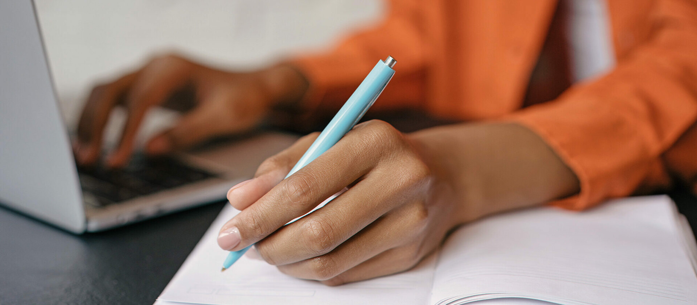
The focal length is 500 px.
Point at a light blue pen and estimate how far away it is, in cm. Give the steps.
Pixel: (339, 125)
Edges: (224, 269), (393, 58)
Size in the image = √((393 − 224)² + (269 − 58)²) = 270 px
Real size ≈ 13.0 cm
Distance = focal length × real size / size in the image = 500 × 13.0 / 270 = 24.1 cm
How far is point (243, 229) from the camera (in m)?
0.237
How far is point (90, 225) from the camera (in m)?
0.318
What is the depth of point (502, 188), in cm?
33.0
